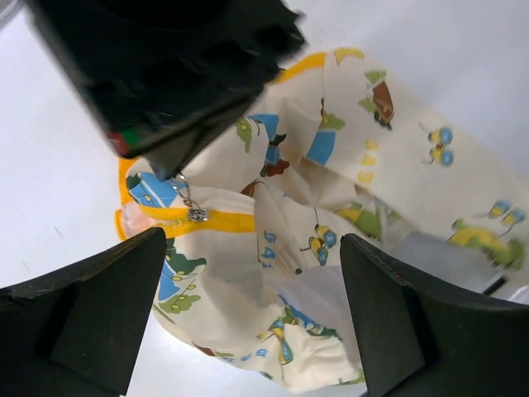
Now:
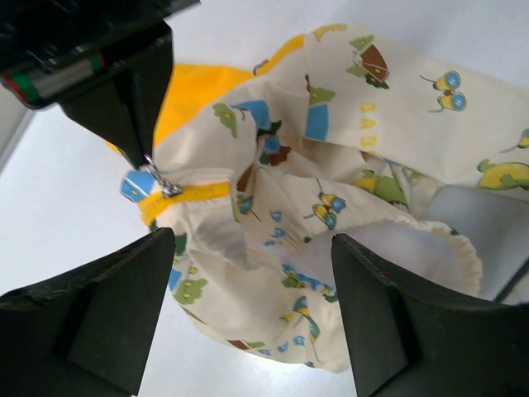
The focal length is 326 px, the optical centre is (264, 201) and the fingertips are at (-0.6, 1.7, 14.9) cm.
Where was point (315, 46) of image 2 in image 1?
[334, 69]
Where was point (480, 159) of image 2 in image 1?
[456, 217]
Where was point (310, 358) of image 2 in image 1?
[269, 371]
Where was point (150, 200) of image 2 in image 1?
[165, 212]
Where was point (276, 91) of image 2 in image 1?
[291, 107]
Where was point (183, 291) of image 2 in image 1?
[173, 303]
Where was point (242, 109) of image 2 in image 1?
[257, 121]
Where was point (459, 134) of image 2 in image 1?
[443, 189]
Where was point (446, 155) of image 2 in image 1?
[428, 207]
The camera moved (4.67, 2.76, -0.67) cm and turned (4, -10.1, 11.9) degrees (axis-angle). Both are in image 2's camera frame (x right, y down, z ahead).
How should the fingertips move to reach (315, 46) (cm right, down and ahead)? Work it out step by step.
Same point in image 1: (334, 69)
Lens distortion: small
Without the rotation = (334, 69) rotated by (-4, 10.1, -11.9) degrees = (366, 72)
Disparity in x = 366 − 315 = 51 px
Pixels from centre = 366 − 264 = 102 px
Depth = (focal length × move right − pixels from centre × move ahead) ÷ disparity = (326 × 4.67 − 102 × (-0.67)) ÷ 51 = (1522.42 − (-68.34)) ÷ 51 = 1590.76 ÷ 51 = 31.2 cm
Right of the camera = (x − centre x) × depth ÷ focal length = (315 − 264) × 31.2 ÷ 326 = 4.9 cm
Down from the camera = (y − centre y) × depth ÷ focal length = (46 − 201) × 31.2 ÷ 326 = -14.8 cm
Offset = (right, down, depth) − fingertips = (4.9, -14.8, 31.2) − (-0.6, 1.7, 14.9) = (5.5, -16.5, 16.3) cm
Between the fingers? no
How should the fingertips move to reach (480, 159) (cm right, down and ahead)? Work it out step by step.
Same point in image 1: (456, 217)
Lens distortion: small
Without the rotation = (456, 217) rotated by (-4, 10.1, -11.9) degrees = (545, 191)
Disparity in x = 545 − 480 = 65 px
Pixels from centre = 545 − 264 = 281 px
Depth = (focal length × move right − pixels from centre × move ahead) ÷ disparity = (326 × 4.67 − 281 × (-0.67)) ÷ 65 = (1522.42 − (-188.27)) ÷ 65 = 1710.69 ÷ 65 = 26.3 cm
Right of the camera ≈ 17.7 cm
Down from the camera ≈ -3.5 cm
Offset = (right, down, depth) − fingertips = (17.7, -3.5, 26.3) − (-0.6, 1.7, 14.9) = (18.3, -5.2, 11.4) cm
Between the fingers? no
